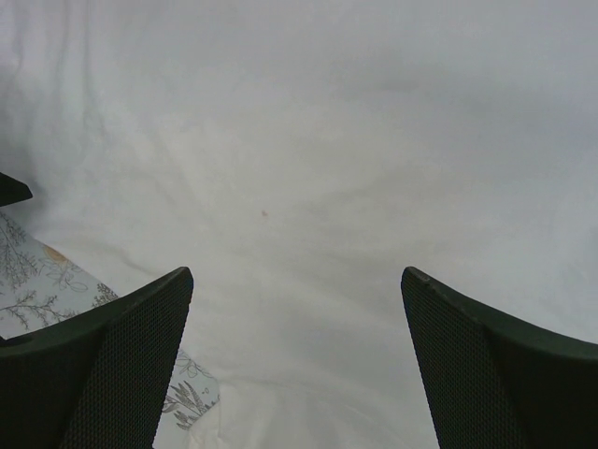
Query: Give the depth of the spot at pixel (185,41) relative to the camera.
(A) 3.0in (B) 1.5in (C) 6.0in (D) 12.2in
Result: (D) 12.2in
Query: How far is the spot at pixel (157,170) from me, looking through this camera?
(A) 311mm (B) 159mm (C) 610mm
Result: (A) 311mm
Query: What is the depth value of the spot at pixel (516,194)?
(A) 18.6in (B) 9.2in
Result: (B) 9.2in
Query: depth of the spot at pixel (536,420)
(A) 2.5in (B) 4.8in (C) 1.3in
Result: (A) 2.5in
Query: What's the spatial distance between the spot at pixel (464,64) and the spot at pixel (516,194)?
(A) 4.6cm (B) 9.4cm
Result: (B) 9.4cm
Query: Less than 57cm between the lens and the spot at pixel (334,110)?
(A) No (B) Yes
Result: (B) Yes
